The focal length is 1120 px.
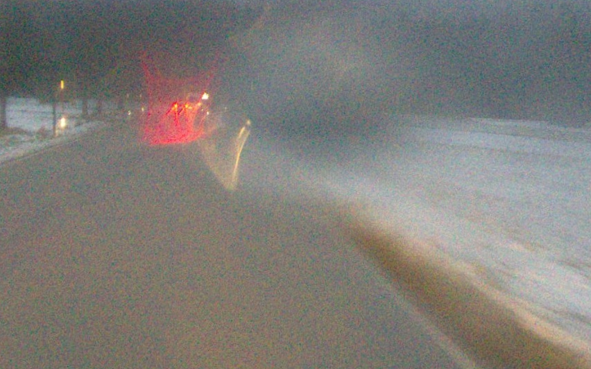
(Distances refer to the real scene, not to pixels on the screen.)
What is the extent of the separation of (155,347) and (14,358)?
90 cm

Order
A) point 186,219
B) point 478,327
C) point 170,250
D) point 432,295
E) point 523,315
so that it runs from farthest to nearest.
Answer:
1. point 186,219
2. point 170,250
3. point 432,295
4. point 523,315
5. point 478,327

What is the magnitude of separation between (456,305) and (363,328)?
4.05 feet

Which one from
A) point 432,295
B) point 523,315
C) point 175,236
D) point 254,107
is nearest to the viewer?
point 523,315

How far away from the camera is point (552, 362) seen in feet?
22.8

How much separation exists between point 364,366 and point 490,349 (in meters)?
0.98

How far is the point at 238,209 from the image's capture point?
16.1m

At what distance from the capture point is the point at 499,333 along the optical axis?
7750mm

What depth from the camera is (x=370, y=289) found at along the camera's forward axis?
952 centimetres

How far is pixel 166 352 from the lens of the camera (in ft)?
23.4

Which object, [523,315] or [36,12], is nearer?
[523,315]

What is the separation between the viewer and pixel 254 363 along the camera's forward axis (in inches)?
266

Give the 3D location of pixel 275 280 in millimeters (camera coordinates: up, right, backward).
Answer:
(-794, -184, -9858)

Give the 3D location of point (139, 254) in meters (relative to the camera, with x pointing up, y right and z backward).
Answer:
(-0.68, -1.59, -11.44)

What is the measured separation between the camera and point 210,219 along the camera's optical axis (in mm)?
14906

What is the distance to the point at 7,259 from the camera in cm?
1080

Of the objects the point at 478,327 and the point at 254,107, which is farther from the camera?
the point at 254,107

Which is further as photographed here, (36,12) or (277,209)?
(36,12)

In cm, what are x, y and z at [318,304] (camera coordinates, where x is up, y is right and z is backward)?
(-88, 17, -879)

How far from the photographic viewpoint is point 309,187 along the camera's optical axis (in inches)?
822

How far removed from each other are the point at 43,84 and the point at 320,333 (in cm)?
4589

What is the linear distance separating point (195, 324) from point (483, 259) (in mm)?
5068

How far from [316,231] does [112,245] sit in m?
2.80
